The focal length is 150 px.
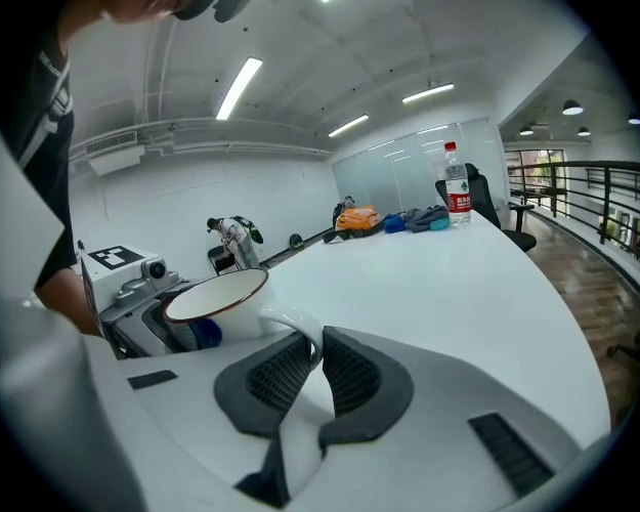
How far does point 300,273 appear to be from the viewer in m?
0.40

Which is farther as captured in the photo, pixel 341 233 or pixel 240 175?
pixel 240 175

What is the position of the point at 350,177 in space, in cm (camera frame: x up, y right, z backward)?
(286.2, 113.2, -523.5)

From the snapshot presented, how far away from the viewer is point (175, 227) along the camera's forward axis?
251.8 centimetres

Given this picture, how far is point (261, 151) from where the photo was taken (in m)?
3.63

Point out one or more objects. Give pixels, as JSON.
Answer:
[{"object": "handle", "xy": [293, 325]}]

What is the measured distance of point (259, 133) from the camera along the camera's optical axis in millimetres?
3189

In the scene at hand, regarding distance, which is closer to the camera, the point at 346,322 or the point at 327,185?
the point at 346,322

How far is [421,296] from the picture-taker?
190mm

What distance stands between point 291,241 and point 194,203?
274.9 cm

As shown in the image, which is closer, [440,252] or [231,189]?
[440,252]

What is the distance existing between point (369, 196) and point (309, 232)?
2.44m

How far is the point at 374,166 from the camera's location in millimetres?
4548

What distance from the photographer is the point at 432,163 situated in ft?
11.32

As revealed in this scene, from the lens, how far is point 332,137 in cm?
505.1

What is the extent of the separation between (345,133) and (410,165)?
2584 millimetres

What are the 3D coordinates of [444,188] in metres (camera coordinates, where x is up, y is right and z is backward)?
(0.623, 1.181, -1.161)

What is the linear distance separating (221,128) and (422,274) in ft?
14.43
